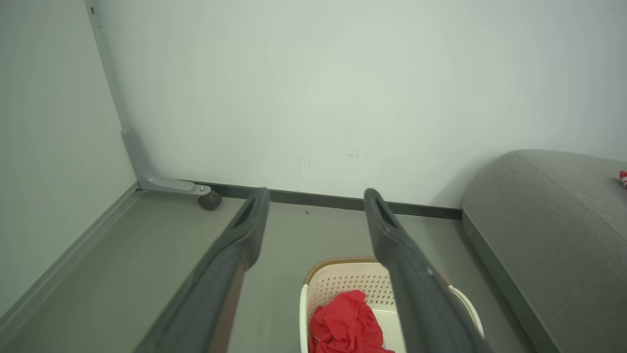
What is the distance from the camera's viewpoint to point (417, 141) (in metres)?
0.670

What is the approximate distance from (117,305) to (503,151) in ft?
3.432

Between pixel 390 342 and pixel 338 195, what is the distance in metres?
0.429

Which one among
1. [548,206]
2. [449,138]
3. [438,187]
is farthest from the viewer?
[438,187]

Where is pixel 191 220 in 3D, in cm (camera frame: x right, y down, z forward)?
(-36.8, 9.5, 68.8)

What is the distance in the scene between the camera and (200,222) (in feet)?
2.255

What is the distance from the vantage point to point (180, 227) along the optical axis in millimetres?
663

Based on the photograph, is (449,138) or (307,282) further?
(449,138)

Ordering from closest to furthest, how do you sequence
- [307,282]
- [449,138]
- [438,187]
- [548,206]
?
[307,282], [548,206], [449,138], [438,187]

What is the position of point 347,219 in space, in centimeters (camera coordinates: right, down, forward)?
(9.9, 10.3, 78.0)

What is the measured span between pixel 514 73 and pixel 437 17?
242 mm

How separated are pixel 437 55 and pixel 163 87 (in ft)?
2.189

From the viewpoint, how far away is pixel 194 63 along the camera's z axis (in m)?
0.552

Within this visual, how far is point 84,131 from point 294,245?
0.568m

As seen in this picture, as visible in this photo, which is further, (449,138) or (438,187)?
(438,187)

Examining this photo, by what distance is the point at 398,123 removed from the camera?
638 mm

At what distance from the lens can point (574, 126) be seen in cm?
62.5

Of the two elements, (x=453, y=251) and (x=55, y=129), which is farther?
(x=453, y=251)

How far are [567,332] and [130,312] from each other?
84.8 centimetres

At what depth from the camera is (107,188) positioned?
600 millimetres

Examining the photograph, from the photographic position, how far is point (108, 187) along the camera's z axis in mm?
603

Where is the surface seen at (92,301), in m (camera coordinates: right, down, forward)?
(-0.478, 0.241, 0.475)

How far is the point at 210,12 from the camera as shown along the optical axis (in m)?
0.490
